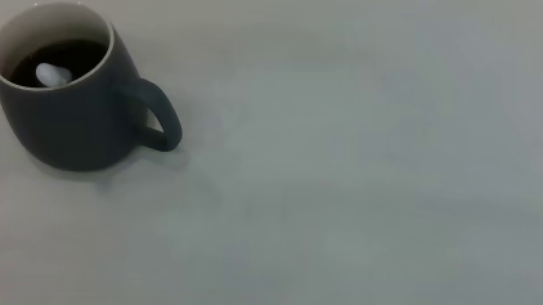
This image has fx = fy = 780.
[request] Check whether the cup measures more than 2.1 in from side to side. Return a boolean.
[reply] true
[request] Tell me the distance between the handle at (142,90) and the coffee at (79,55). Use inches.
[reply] 2.3 in
